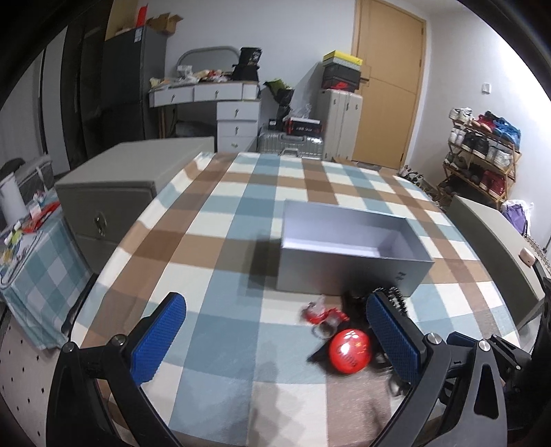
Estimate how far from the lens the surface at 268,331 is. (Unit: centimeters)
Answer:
roughly 19.2 cm
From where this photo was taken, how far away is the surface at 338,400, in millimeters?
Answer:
roughly 137 mm
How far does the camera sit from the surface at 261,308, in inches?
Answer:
roughly 8.4 in
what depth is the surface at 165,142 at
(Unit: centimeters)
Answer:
roughly 56.5 cm
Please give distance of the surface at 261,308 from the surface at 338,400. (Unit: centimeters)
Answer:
roughly 12.3 cm
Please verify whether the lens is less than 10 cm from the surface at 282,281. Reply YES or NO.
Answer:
NO
